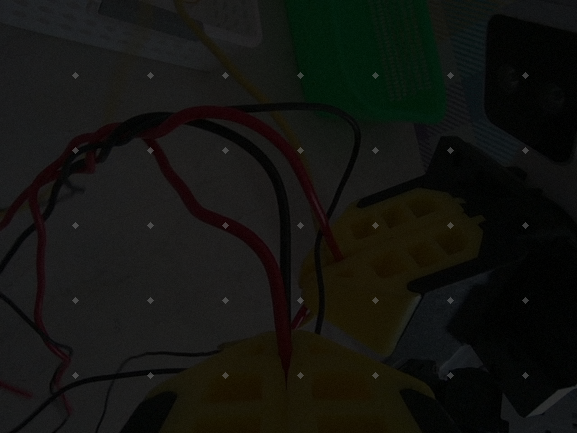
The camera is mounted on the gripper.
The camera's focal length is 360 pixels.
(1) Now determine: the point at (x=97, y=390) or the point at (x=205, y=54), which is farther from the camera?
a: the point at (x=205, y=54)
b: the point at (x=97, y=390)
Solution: a
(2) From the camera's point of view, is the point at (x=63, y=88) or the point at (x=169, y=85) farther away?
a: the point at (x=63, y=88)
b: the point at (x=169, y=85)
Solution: b
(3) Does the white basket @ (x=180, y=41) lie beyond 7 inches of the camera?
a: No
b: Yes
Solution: b
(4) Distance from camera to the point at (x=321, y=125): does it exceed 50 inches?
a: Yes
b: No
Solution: b
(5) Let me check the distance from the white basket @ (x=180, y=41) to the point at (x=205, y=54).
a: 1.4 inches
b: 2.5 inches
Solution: a
